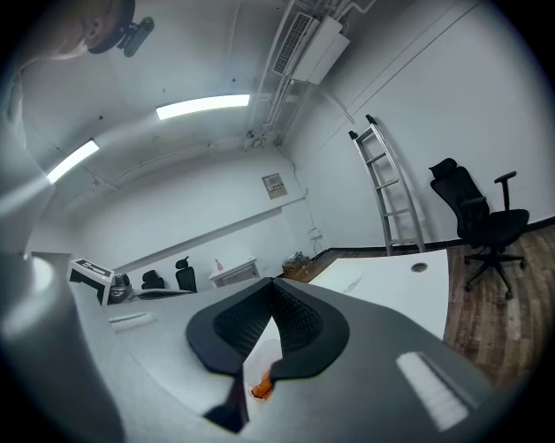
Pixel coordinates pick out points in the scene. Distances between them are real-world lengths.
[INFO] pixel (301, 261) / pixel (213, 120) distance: 2.9 metres
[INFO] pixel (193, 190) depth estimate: 2.1 metres
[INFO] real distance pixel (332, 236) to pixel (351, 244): 0.4 metres
